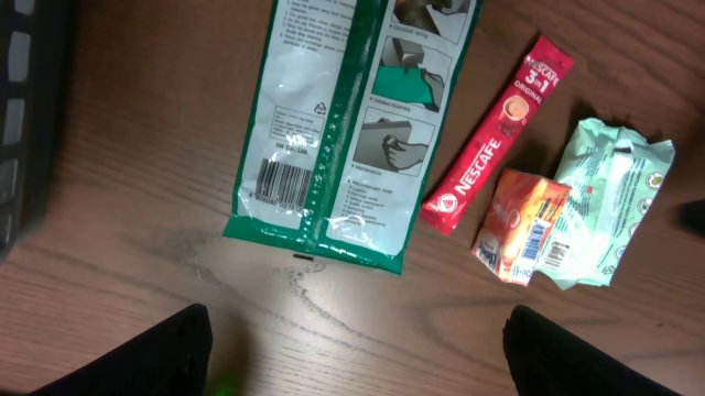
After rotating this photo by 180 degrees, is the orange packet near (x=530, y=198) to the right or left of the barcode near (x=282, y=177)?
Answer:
left
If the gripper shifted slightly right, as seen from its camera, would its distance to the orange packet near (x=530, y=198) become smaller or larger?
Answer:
smaller
